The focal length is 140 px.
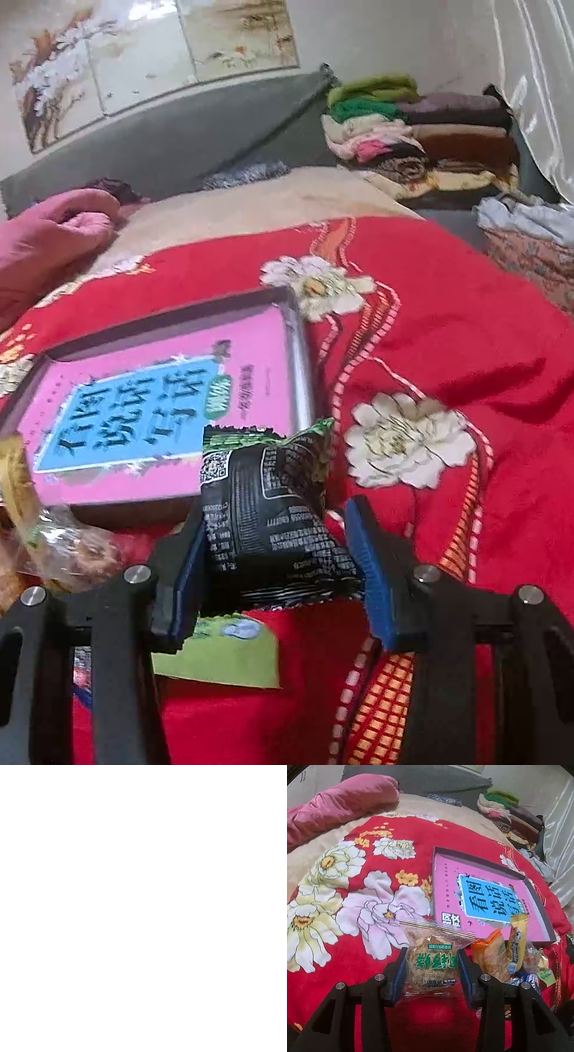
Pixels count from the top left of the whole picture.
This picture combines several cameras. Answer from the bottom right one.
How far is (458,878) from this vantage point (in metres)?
0.288

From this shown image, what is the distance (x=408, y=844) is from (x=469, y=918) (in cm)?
22.1

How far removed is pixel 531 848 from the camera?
1313 mm

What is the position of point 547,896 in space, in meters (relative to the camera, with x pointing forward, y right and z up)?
(0.360, 0.423, 0.051)

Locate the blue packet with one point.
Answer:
[531,982]

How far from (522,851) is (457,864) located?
1547 millimetres

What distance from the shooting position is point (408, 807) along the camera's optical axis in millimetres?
704

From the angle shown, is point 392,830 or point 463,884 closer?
point 463,884

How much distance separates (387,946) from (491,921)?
0.606 feet

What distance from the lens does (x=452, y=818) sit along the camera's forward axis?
0.693m

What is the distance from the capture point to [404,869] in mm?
247

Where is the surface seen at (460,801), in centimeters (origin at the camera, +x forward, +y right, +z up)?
(131.3, 36.8, 136.9)

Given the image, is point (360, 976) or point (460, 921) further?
point (460, 921)

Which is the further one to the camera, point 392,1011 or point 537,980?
point 537,980

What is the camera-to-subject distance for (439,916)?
21.3cm

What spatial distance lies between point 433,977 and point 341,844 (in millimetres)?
332

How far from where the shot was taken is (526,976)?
169 millimetres

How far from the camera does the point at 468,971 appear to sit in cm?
7.9

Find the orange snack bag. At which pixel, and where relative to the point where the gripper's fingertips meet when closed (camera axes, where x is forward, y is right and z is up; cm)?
(492,959), offset (1.4, 7.1, -1.8)
